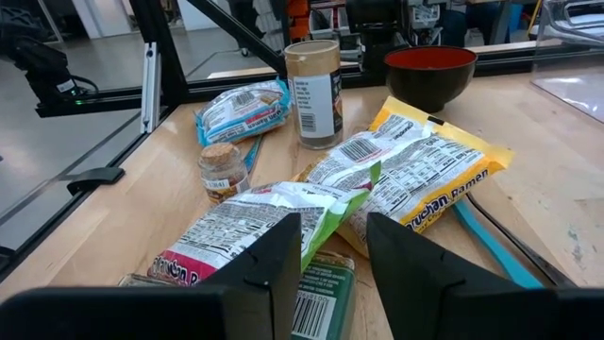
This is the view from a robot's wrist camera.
Q1. What's the move from fingertips to the green-and-red bag @ (256, 227), per gripper axis? In centimeters, please. Answer in a sentence.
A1. The gripper-frame move from the fingertips to the green-and-red bag @ (256, 227) is 4 centimeters to the left, 3 centimeters down and 5 centimeters forward.

Q2. What's the move from fingertips to the green-labelled jar @ (321, 297), per gripper axis? In centimeters, please. Answer in a sentence.
A2. The gripper-frame move from the fingertips to the green-labelled jar @ (321, 297) is 0 centimeters to the left, 6 centimeters down and 3 centimeters forward.

